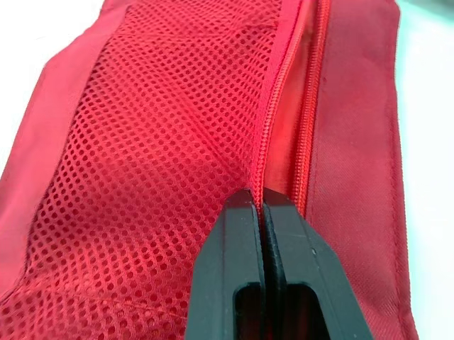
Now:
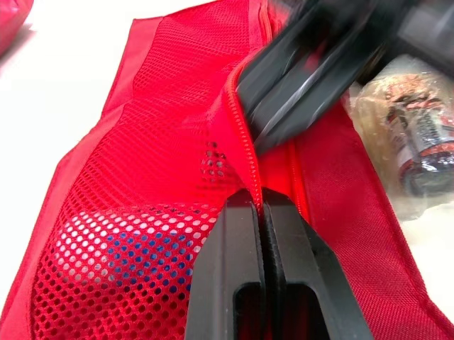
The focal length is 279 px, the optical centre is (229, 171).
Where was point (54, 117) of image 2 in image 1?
out of view
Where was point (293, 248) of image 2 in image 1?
on the gripper
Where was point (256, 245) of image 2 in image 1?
on the gripper
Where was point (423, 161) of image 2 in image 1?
out of view
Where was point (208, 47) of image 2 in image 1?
out of view
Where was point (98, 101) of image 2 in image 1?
out of view
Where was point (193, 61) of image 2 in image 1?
out of view
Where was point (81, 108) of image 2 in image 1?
out of view
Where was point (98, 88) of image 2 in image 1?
out of view
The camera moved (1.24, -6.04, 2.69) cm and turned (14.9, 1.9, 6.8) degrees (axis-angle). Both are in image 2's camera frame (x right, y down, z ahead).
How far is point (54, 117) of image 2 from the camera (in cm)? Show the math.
In image 1: out of view, so can't triangulate
Depth by eye ≈ 22.4 cm
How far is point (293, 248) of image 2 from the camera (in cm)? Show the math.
In image 1: it moves with the camera, so can't triangulate
Depth by eye ≈ 6.3 cm
